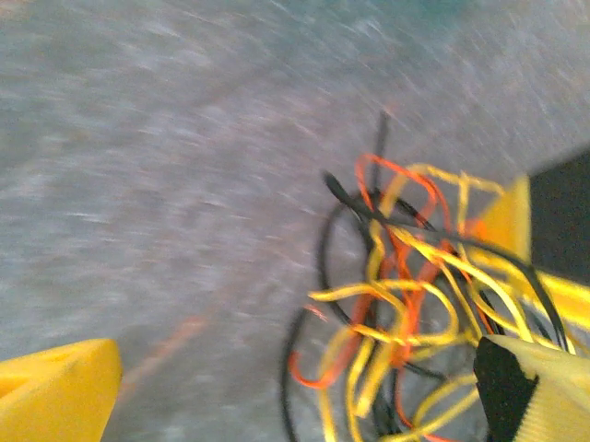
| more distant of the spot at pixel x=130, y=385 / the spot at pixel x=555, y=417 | The spot at pixel x=130, y=385 |
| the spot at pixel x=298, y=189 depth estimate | 187 millimetres |
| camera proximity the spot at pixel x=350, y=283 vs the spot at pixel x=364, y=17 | The spot at pixel x=350, y=283 |
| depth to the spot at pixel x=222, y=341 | 149 millimetres |
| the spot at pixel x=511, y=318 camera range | 204 millimetres |
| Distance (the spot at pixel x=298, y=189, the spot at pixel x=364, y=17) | 151 millimetres |
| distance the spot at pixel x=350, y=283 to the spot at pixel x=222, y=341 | 68 millimetres |
